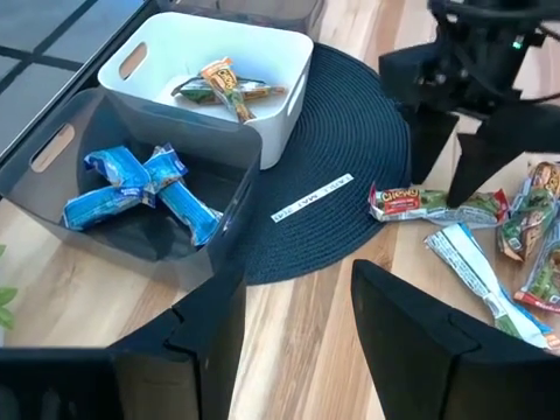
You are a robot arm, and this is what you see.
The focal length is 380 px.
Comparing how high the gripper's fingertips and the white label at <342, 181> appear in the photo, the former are lower.
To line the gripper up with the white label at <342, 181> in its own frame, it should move 6.8 cm to the right and 4.7 cm down.
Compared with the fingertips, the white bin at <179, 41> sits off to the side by 11.7 cm to the left.
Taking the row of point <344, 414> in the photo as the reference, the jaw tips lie above it.
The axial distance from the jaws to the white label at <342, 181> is 28.3 cm.
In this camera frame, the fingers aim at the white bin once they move up.
